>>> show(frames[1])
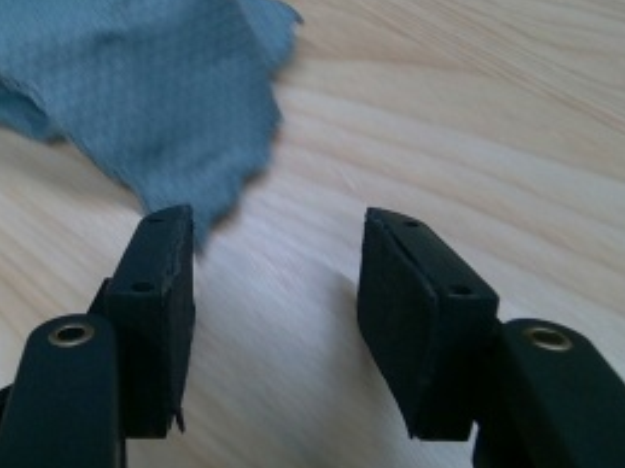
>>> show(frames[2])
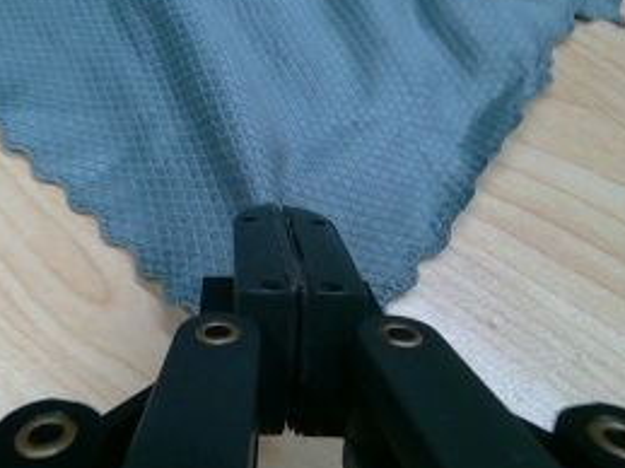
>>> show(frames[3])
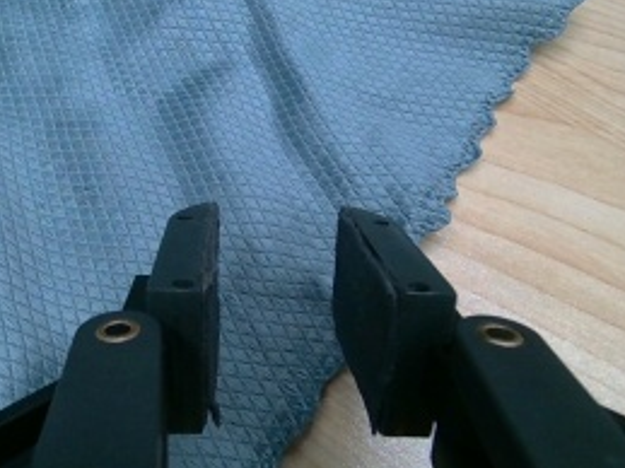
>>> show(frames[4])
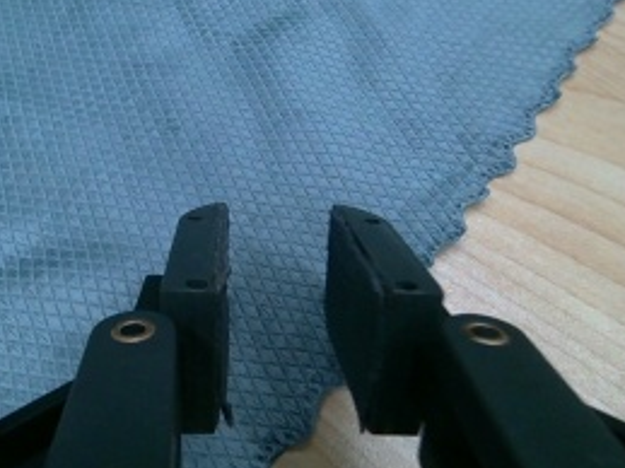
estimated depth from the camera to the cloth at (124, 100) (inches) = 5.2
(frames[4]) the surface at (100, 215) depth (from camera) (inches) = 4.6
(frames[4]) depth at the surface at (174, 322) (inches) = 2.7
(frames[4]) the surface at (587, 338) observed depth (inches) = 4.7
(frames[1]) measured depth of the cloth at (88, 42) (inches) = 4.1
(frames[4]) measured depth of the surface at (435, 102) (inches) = 5.7
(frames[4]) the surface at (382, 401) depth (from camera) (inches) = 3.0
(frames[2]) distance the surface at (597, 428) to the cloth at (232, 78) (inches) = 4.2
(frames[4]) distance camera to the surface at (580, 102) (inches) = 6.0
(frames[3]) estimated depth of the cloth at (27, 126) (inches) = 4.9
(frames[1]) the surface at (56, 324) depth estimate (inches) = 2.6
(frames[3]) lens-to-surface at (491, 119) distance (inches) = 5.8
